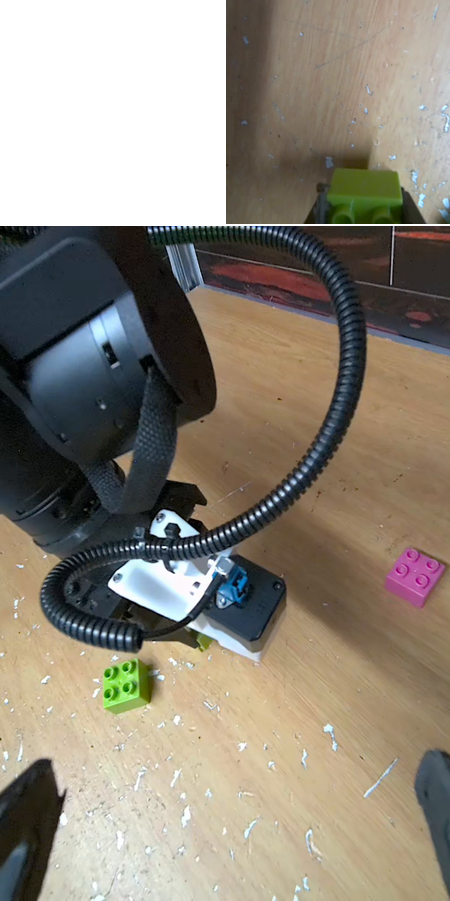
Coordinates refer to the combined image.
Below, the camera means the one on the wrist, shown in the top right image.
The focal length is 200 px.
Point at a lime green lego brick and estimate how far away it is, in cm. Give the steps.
Position in the image: (364, 203)
Edge pixels: (328, 216), (400, 216)
Size in pixels = 400 − 328 = 72 px
True size ≈ 2.9 cm
Distance from the camera = focal length × true size ÷ size in pixels = 200 × 2.9 ÷ 72 = 8.1 cm
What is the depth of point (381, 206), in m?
0.08
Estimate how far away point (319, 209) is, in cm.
8.0
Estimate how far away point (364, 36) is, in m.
0.10
